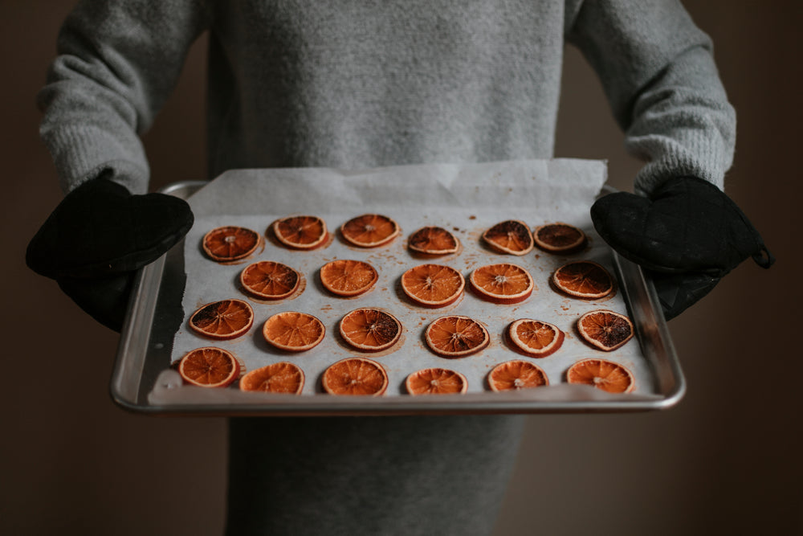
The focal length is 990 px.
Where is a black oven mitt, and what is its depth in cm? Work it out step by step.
Pixel: (679, 238)
Edge pixels: (591, 214), (774, 260)
Size in the image = √((774 − 591)² + (260 − 214)²) = 189 px
Physical size ≈ 15.6 cm
Distance = focal length × physical size / size in the image = 990 × 15.6 / 189 = 81.7 cm
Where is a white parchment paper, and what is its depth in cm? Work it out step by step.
Pixel: (413, 211)
Edge pixels: (188, 268), (609, 263)
Size in the image = √((609 − 188)² + (268 − 263)²) = 421 px
Physical size ≈ 39.4 cm
Distance = focal length × physical size / size in the image = 990 × 39.4 / 421 = 92.7 cm
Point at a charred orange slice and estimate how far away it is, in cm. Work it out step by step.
Pixel: (270, 280)
Edge pixels: (240, 277), (299, 282)
Size in the image = √((299 − 240)² + (282 − 277)²) = 59 px
Physical size ≈ 5.2 cm
Distance = focal length × physical size / size in the image = 990 × 5.2 / 59 = 87.3 cm
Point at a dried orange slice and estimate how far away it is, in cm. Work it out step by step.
Pixel: (355, 378)
Edge pixels: (322, 378), (387, 378)
Size in the image = 387 − 322 = 65 px
Physical size ≈ 5.2 cm
Distance = focal length × physical size / size in the image = 990 × 5.2 / 65 = 79.2 cm
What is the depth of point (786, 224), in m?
1.185
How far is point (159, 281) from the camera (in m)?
0.864
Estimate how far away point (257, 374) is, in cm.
79.5
